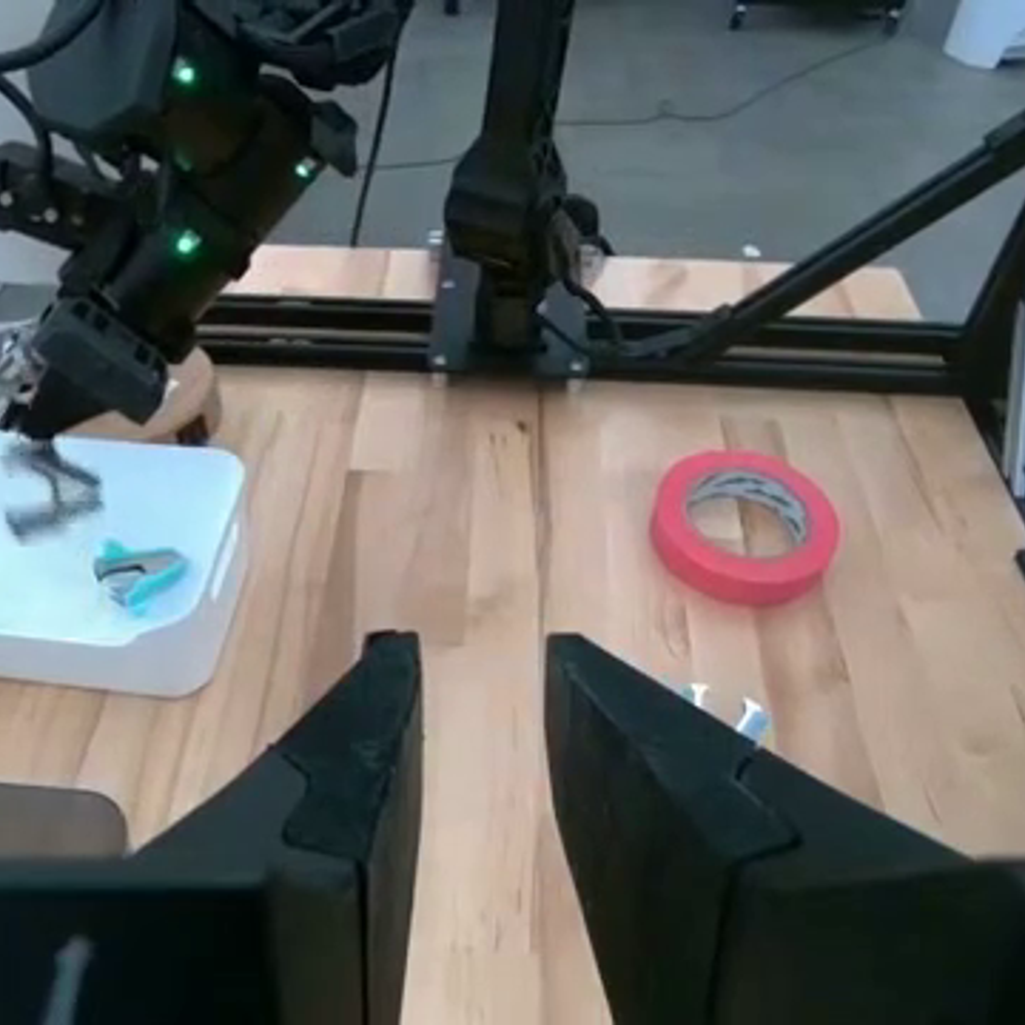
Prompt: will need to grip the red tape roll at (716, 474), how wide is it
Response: Close to 11.5 cm.

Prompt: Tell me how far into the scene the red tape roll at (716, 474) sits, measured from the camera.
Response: 64.1 cm, roughly.

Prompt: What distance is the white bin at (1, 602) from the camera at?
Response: Close to 58.6 cm.

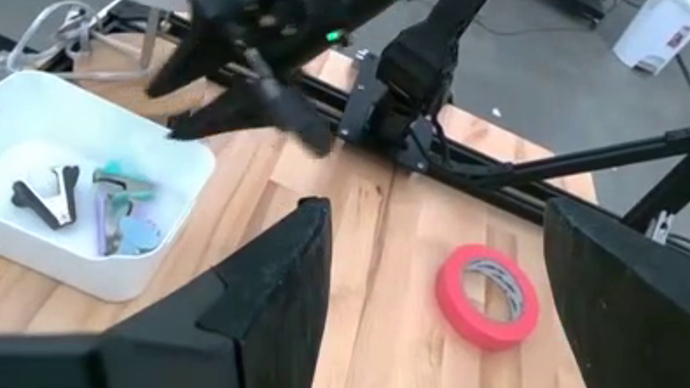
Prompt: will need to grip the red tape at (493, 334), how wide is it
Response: Close to 11.5 cm.

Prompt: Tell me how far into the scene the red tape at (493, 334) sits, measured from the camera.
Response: 58.3 cm, roughly.

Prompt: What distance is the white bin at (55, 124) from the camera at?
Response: Close to 52.8 cm.

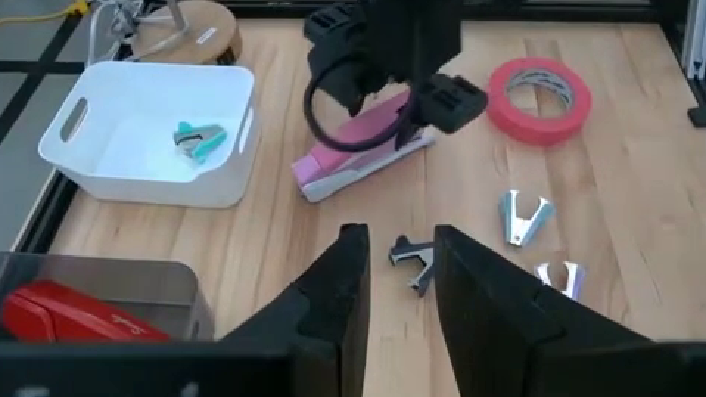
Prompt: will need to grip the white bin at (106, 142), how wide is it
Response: Close to 21.0 cm.

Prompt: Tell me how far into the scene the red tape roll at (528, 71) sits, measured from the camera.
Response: 59.0 cm, roughly.

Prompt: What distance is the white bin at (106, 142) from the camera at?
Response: Close to 54.7 cm.

